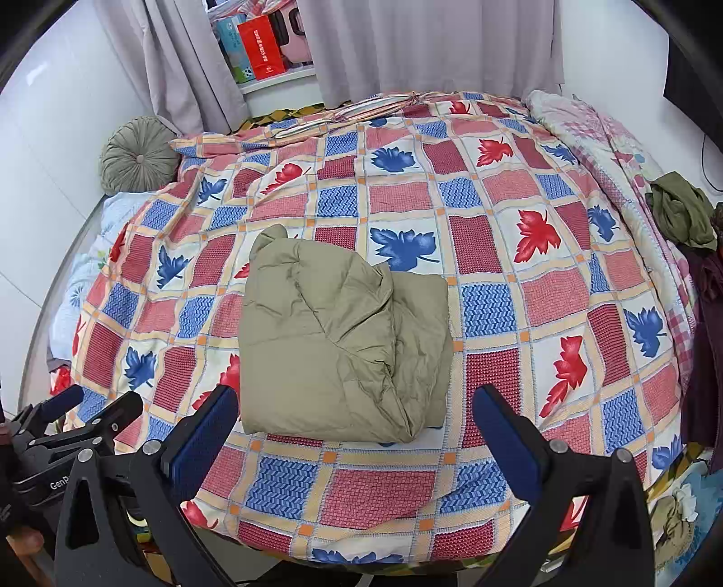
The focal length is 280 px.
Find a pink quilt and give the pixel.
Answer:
[601,135]

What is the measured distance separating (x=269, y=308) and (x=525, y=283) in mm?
457

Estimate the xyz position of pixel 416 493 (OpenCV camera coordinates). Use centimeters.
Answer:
(8.6, 25.4, 31.3)

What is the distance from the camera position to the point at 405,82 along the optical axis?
783 mm

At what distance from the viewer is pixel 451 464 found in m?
0.331

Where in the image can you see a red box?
(262, 47)

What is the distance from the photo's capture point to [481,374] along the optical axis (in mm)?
396

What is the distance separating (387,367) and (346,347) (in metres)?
0.056

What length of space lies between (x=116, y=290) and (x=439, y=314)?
0.764m

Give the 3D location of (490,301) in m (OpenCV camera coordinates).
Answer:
(0.242, -0.013, 0.449)

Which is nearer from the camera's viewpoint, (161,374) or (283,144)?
(161,374)

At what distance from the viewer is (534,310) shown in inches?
16.53

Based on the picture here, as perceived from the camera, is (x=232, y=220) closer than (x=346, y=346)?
No

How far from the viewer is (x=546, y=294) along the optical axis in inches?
16.65

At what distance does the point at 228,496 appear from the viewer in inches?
13.46

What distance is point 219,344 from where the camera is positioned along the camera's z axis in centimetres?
49.8

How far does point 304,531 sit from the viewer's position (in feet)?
0.981

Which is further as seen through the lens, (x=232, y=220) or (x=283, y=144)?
(x=283, y=144)

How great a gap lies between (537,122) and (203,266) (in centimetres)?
122.9
